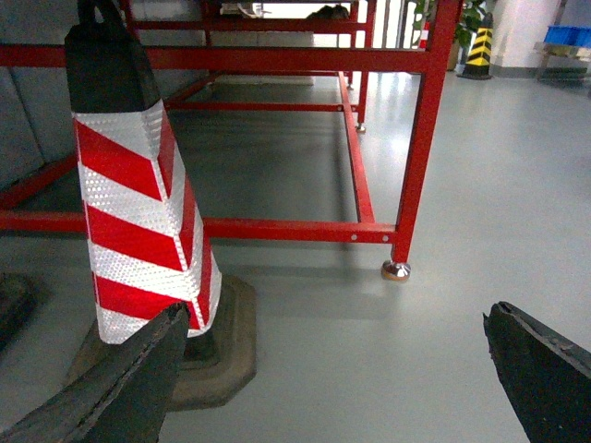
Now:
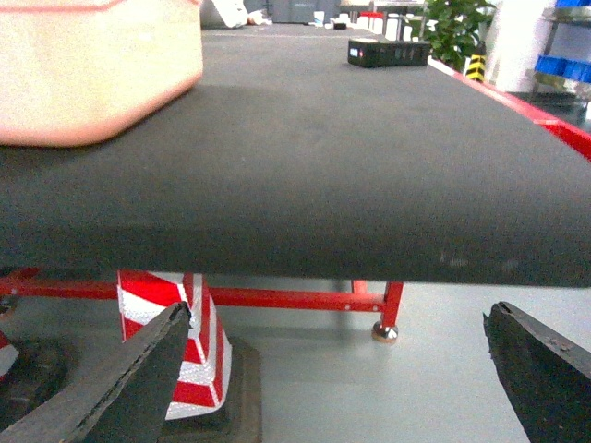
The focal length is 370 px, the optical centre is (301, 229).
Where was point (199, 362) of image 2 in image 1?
[180, 268]
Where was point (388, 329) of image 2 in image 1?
[399, 265]
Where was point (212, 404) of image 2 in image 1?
[197, 326]
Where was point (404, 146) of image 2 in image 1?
out of view
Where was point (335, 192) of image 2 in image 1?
out of view
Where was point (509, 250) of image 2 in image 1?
out of view
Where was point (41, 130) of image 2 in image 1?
out of view
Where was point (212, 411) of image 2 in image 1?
[197, 334]
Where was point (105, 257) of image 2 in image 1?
out of view
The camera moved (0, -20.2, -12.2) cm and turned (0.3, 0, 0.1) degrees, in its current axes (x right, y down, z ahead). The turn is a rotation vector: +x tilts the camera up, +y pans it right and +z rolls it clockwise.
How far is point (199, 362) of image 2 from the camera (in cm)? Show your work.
Match in image 1: (180, 268)
Lens distortion: small
Corrected for the turn = (180, 268) rotated by (-0.3, 0, -0.1) degrees = (180, 270)
Disparity in y = 270 - 362 = -92 px
Pixels from centre = 270 - 229 = 41 px
Depth = (focal length × move down - pixels from centre × move ahead) / disparity = (370 × (-20.2) - 41 × (-12.2)) / (-92) = (-7474 - (-500.2)) / (-92) = -6973.8 / (-92) = 75.8 cm
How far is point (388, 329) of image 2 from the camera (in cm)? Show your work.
Match in image 1: (399, 265)
Lens distortion: small
Corrected for the turn = (399, 265) rotated by (-0.3, 0, -0.1) degrees = (399, 267)
Disparity in y = 267 - 329 = -62 px
Pixels from centre = 267 - 229 = 38 px
Depth = (focal length × move down - pixels from centre × move ahead) / disparity = (370 × (-20.2) - 38 × (-12.2)) / (-62) = (-7474 - (-463.6)) / (-62) = -7010.4 / (-62) = 113.1 cm
